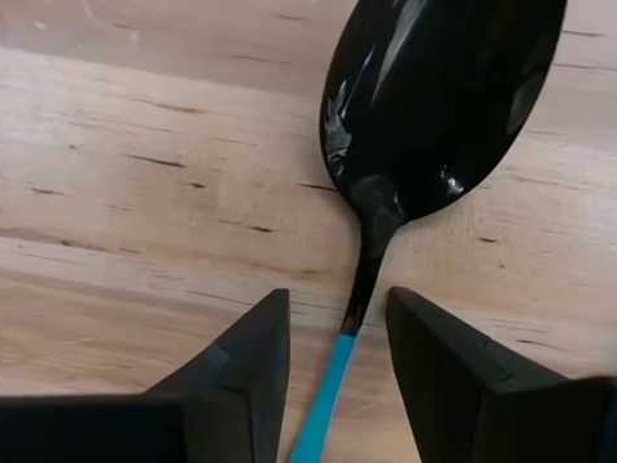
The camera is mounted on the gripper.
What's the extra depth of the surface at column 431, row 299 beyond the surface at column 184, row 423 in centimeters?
8 centimetres
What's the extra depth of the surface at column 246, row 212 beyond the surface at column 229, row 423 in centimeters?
5 centimetres
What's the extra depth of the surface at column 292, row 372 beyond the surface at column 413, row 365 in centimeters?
3 centimetres
